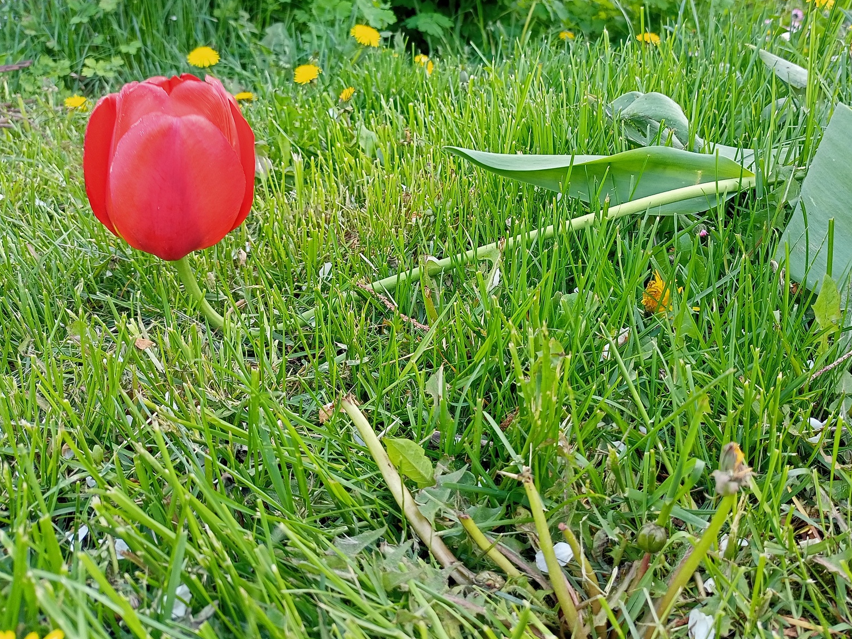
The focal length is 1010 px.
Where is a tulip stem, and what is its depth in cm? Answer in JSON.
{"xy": [197, 292], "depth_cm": 38.5}
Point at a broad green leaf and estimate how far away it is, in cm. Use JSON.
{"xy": [616, 173], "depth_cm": 44.5}
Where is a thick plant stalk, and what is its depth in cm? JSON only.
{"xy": [561, 228], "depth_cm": 43.3}
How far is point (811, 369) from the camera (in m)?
0.37
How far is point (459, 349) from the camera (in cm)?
39.1
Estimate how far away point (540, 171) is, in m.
0.43
